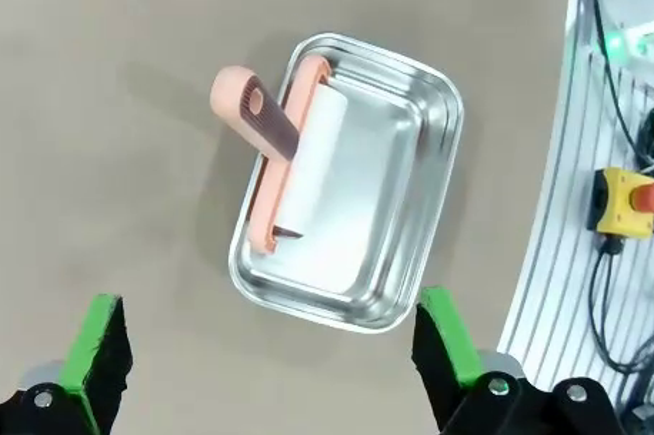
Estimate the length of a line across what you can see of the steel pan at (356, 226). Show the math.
Actual size ~ 12.9 cm
Opposite edges: (257, 157), (441, 212)
Size in pixels = sqrt((441 - 257)**2 + (212 - 157)**2) = 192 px
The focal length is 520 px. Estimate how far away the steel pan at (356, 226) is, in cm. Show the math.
Distance from the camera = focal length * actual size / size in pixels = 520 * 12.9 / 192 = 34.9 cm
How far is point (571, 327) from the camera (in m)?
0.553
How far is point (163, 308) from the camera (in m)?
0.362
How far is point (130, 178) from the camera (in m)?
0.367
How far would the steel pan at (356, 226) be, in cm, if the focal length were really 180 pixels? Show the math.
Distance from the camera = focal length * actual size / size in pixels = 180 * 12.9 / 192 = 12.1 cm
